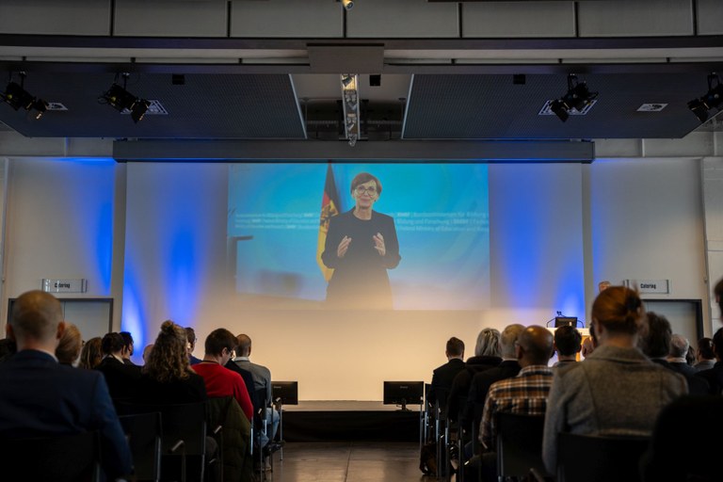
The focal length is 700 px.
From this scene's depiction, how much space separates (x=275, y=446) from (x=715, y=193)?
772cm

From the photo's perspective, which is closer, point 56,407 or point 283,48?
point 56,407

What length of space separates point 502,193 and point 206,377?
269 inches

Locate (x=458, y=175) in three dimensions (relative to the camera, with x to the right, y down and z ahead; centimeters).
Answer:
(145, -98, 1046)

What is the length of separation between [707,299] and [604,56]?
5.52 meters

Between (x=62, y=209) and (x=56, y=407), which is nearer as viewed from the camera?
(x=56, y=407)

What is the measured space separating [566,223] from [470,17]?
5157mm

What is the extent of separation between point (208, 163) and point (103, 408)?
27.6 ft

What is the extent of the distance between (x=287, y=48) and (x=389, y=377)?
18.0 ft

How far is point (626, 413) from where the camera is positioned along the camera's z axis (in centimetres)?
243

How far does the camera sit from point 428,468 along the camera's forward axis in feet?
22.0

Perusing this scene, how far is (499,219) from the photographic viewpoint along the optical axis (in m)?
10.5

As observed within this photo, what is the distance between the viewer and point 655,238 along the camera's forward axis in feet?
35.2

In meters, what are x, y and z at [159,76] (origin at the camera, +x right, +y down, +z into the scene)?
(-2.15, -1.75, 7.47)

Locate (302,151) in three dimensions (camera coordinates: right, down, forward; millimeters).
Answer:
(-867, -1325, 10336)

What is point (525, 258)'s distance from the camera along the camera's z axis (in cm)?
1044

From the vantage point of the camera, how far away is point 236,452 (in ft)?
15.5

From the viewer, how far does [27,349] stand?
2.44m

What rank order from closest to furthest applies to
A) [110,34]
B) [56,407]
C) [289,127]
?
[56,407]
[110,34]
[289,127]

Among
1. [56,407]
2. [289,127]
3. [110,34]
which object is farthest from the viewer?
[289,127]

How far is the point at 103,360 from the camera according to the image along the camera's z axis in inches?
179

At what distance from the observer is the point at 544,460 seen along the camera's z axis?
257 cm

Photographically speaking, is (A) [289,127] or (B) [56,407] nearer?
(B) [56,407]
